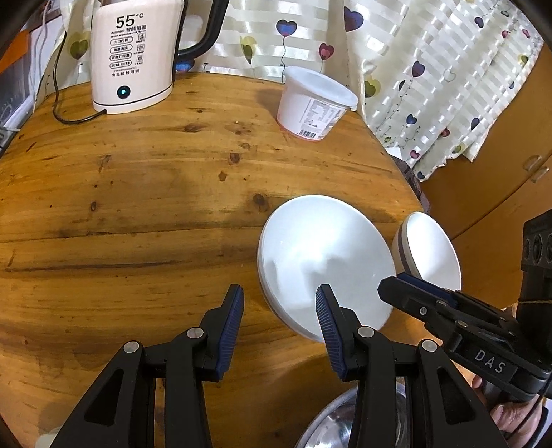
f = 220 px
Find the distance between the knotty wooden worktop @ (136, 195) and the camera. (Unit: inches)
7.2
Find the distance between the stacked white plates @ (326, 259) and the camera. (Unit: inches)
6.3
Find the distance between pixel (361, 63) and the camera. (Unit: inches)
14.4
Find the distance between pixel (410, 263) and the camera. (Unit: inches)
6.8
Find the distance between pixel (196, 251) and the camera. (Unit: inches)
6.9
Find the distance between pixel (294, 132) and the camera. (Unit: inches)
12.3
